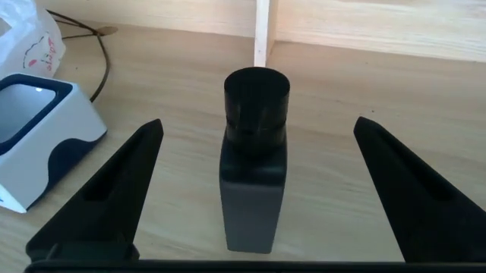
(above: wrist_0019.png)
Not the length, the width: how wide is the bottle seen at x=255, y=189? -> 3.3 cm.
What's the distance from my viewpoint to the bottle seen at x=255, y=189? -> 12.2 cm.
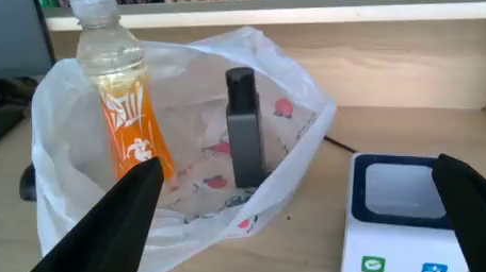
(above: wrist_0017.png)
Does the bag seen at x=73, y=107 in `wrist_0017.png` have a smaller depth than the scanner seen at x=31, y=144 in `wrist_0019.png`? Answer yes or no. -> No.
